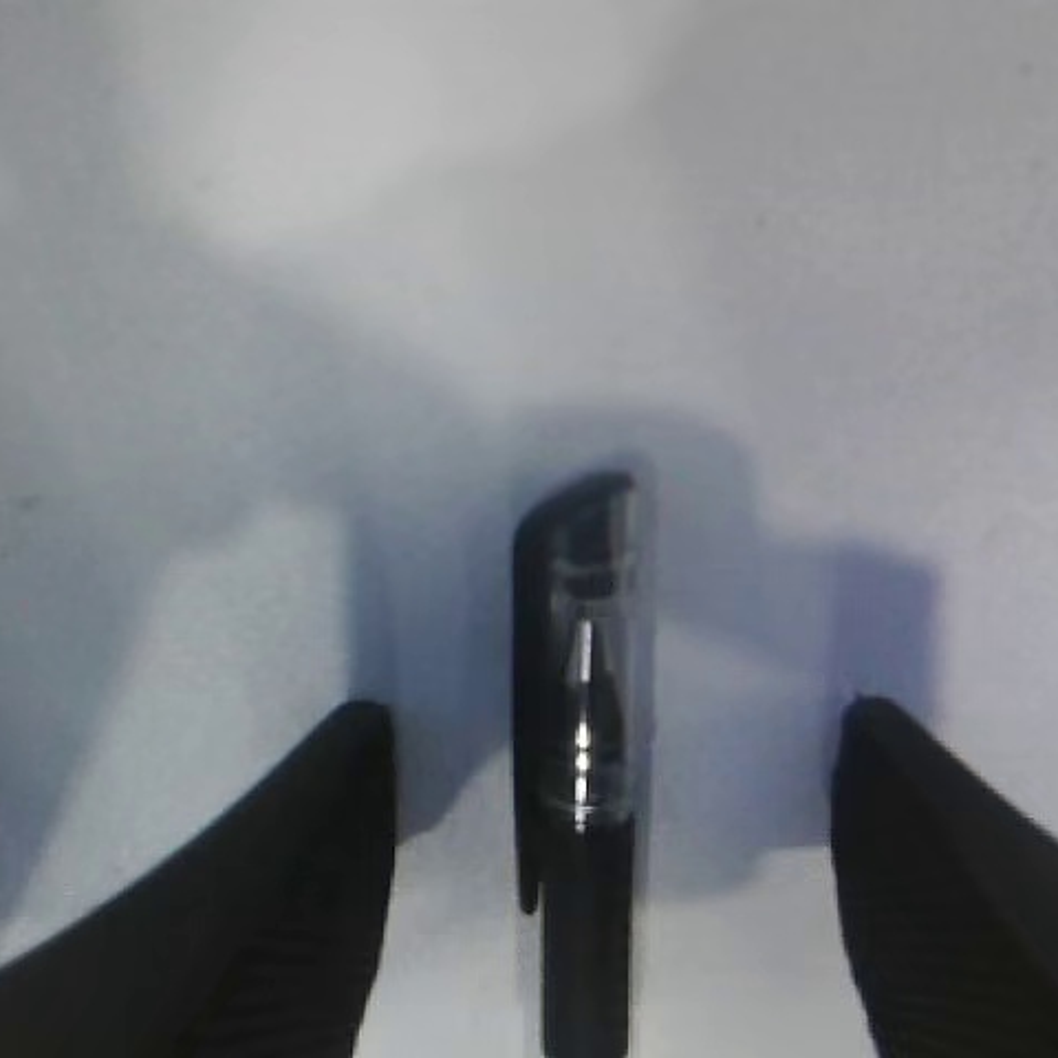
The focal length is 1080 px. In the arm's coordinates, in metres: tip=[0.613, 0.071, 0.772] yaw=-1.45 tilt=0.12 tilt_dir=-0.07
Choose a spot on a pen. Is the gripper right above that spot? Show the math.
Pen: at (576, 549)
Where the gripper would land: (613, 778)
Gap right in the image ≈ -0.003 m
Gap up in the image ≈ 0.030 m
Image right, in the arm's axes = (cos(yaw), sin(yaw)) = (cos(-1.45), sin(-1.45)) = (0.121, -0.993)
Image up, in the arm's axes = (-sin(yaw), cos(yaw)) = (0.993, 0.121)
Move = gap right · image right + gap up · image up = -0.003 · (0.121, -0.993) + 0.030 · (0.993, 0.121) = (0.029, 0.007) m
New position = tip + move = (0.613, 0.071) + (0.029, 0.007) = (0.642, 0.078) m
Length of the move = √(0.029² + 0.007²) = 0.030 m
Lined up (within 0.02 m)? 0.030 ≥ 0.02, so no
